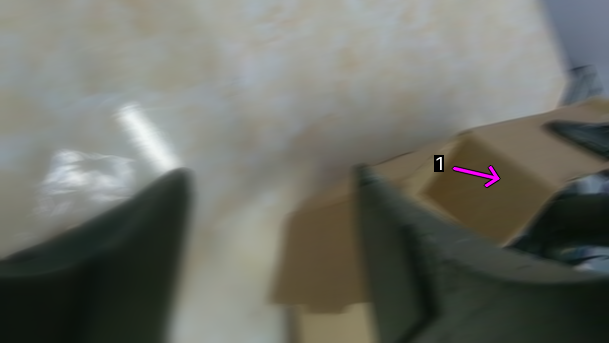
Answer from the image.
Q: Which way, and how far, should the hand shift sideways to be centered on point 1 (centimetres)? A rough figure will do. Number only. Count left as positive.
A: -10
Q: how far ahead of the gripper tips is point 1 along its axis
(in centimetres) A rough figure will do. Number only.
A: 3
